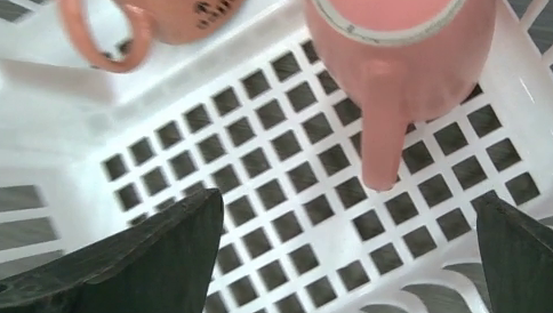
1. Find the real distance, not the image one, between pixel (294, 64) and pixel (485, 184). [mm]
123 millimetres
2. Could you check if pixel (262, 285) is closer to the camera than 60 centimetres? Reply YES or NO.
YES
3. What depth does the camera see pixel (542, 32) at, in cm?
24.4 centimetres
